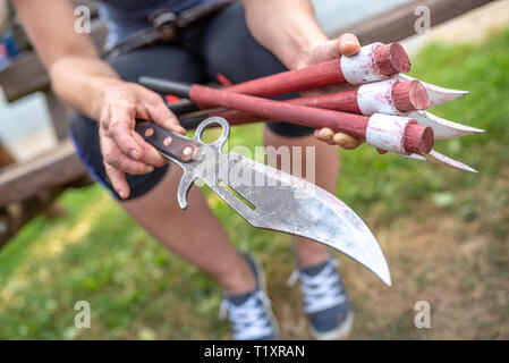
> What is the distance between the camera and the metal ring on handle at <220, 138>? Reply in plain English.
Close to 82.2 cm.
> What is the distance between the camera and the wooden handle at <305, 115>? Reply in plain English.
It's about 80.8 cm away.
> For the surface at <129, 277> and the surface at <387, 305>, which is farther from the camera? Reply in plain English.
The surface at <129, 277>, I'd say.
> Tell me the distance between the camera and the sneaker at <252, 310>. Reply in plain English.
About 113.8 cm.
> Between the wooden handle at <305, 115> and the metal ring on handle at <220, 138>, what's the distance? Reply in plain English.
Around 10.6 cm, point to point.
